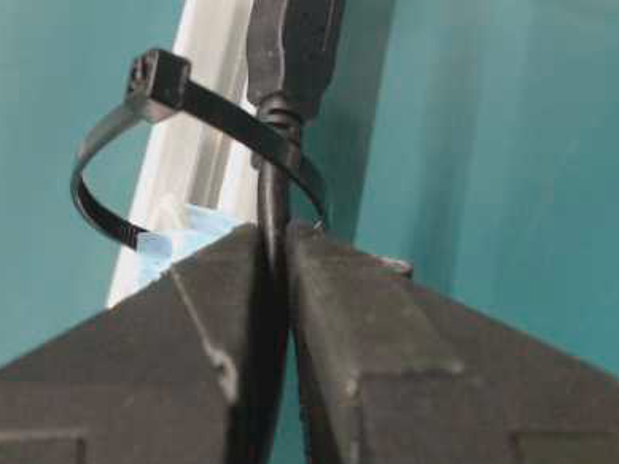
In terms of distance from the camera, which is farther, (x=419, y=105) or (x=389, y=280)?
(x=419, y=105)

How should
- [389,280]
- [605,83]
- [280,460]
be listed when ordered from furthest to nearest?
[605,83] > [280,460] > [389,280]

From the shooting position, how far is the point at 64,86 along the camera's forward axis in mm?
237

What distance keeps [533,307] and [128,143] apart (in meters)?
0.100

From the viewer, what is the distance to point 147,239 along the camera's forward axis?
19.0 centimetres

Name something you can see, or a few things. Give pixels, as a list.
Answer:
- wire (280, 180)

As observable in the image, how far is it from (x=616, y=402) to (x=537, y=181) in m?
0.165

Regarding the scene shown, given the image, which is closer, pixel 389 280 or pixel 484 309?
pixel 389 280

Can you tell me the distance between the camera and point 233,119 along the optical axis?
13.4 centimetres

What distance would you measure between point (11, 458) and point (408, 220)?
170 mm

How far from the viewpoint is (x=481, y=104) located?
0.257 metres

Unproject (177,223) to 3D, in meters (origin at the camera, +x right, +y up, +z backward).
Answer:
(-0.025, 0.002, -0.193)

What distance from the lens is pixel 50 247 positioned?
222mm

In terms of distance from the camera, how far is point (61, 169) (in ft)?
0.754

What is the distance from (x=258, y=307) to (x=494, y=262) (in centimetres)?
12.4

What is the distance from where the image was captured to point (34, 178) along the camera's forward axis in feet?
0.746

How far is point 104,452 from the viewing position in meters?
0.081

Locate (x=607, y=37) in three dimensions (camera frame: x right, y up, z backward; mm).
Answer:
(77, 50, -272)
